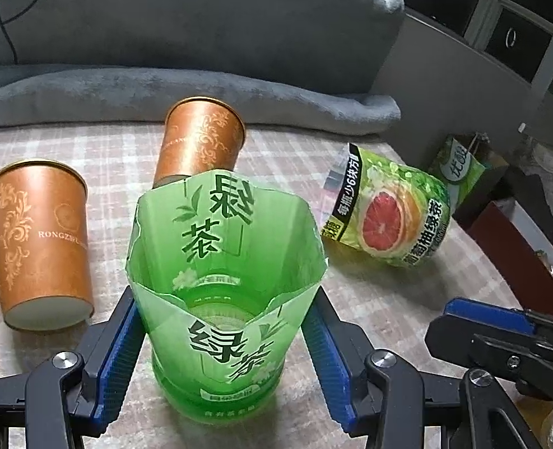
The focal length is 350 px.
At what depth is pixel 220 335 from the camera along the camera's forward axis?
0.08m

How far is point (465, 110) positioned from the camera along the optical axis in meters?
0.65

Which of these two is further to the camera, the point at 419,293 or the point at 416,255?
the point at 419,293

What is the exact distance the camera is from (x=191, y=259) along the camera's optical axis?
0.13m

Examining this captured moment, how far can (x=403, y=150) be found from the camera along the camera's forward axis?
65.4cm

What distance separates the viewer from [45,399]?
0.06 m

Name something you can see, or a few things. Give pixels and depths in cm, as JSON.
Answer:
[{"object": "green cut-bottle cup", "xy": [222, 279], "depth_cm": 14.2}]

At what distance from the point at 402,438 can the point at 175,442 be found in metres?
0.14

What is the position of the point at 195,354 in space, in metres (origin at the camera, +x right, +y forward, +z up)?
(-0.022, 0.092, -0.038)

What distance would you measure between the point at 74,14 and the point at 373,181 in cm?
32.2

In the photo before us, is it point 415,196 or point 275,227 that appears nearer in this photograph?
point 275,227

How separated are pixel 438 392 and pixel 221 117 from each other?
24.6 cm

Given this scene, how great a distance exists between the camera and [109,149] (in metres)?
0.29

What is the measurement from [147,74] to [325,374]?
334 millimetres

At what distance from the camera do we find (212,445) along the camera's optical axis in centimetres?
15.6

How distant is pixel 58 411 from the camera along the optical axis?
5.4cm

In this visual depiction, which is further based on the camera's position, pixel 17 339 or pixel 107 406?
pixel 17 339

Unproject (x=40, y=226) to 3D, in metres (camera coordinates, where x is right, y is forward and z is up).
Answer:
(-0.119, 0.145, -0.003)
